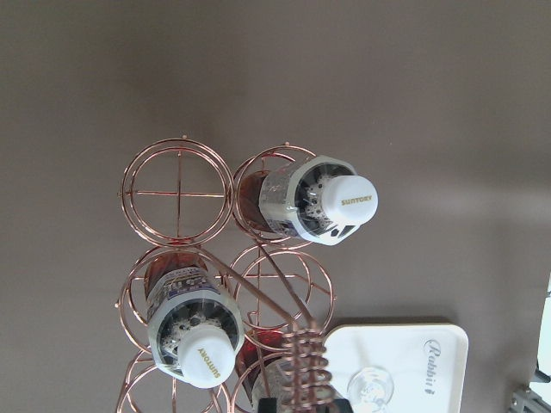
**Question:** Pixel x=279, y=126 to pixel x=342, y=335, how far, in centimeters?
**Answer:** 29.4 cm.

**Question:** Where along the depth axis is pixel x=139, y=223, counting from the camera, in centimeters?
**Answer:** 47.9 cm.

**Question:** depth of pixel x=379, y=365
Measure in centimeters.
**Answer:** 56.9 cm.

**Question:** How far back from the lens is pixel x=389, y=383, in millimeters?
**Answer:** 573 mm.

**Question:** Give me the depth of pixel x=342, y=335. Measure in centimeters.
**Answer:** 55.1 cm.

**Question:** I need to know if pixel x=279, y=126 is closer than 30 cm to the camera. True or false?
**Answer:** False.

